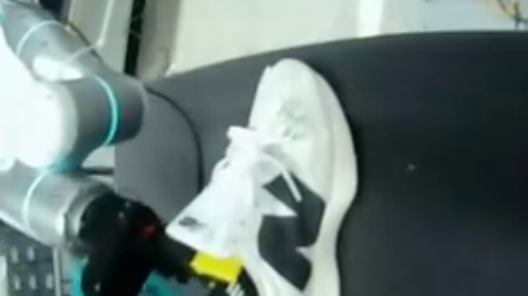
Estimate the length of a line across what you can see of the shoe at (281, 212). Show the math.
Actual span: about 13.3 cm
Opposite edges: (194, 201), (342, 220)
Span in pixels = sqrt((342 - 194)^2 + (220 - 201)^2) = 149 px
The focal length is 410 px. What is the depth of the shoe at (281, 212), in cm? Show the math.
Depth = focal length * actual span / span in pixels = 410 * 13.3 / 149 = 36.6 cm
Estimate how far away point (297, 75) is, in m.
0.363
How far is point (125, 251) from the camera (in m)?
0.372
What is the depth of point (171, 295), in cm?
69.6
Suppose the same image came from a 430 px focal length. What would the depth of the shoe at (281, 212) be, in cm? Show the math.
Depth = focal length * actual span / span in pixels = 430 * 13.3 / 149 = 38.4 cm
